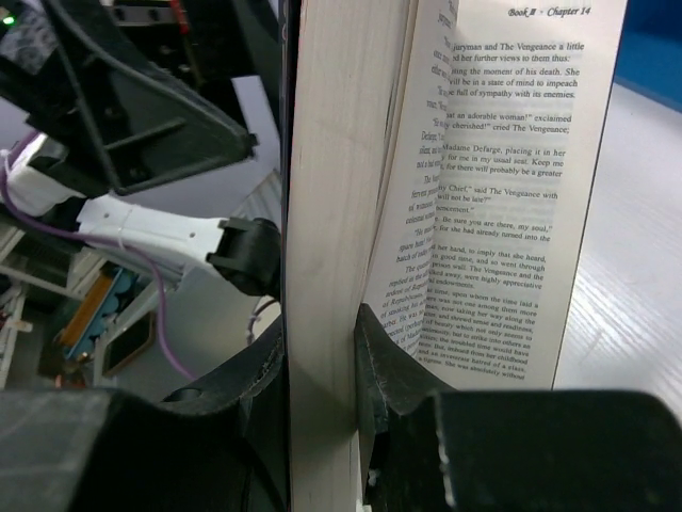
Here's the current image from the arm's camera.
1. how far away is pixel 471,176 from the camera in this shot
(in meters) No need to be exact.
0.15 meters
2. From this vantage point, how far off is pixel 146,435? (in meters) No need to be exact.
0.04 meters
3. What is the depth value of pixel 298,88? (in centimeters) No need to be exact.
8 centimeters
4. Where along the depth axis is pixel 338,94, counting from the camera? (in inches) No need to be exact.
3 inches
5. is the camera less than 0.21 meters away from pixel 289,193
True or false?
true
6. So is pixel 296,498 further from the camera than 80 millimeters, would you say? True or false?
true
